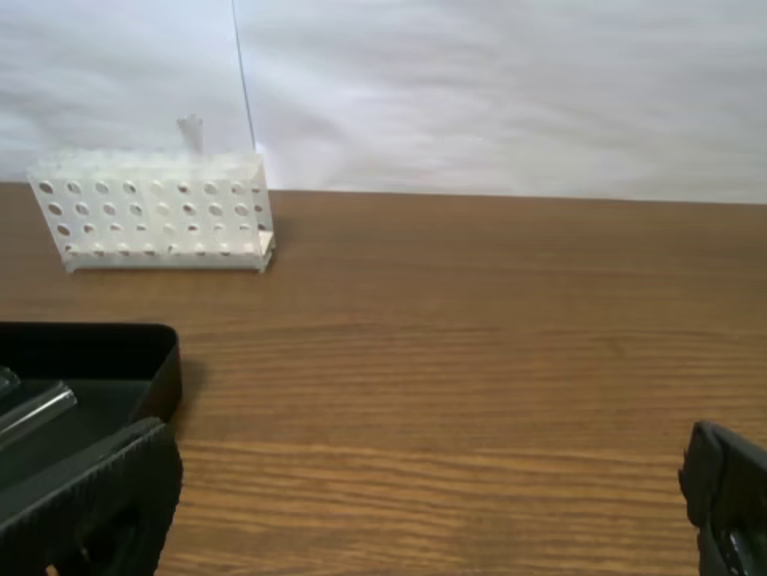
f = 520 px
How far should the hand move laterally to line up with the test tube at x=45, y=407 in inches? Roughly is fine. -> Best guess: 10 inches to the left.
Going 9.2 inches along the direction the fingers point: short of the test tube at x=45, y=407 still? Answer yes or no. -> No.
